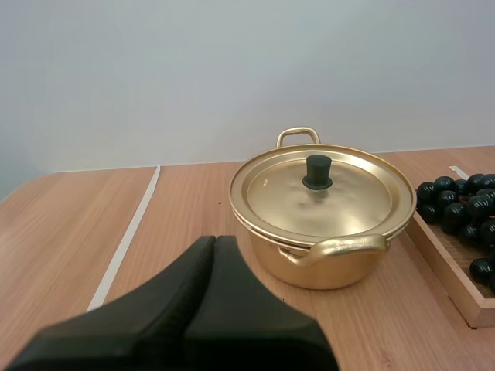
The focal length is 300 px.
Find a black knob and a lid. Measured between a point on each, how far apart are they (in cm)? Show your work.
Black knob: at (317, 179), depth ≈ 27.6 cm
Lid: at (303, 195), depth ≈ 27.3 cm
Gap in the image plane ≈ 1.9 cm
Depth gap = 27.6 - 27.3 = 0.3 cm
Straight-line distance = √(gap in the image plane² + depth gap²) = √(1.9² + 0.3²) = 1.9 cm
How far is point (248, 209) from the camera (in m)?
0.269
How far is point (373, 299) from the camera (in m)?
0.263
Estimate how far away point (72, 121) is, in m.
0.461
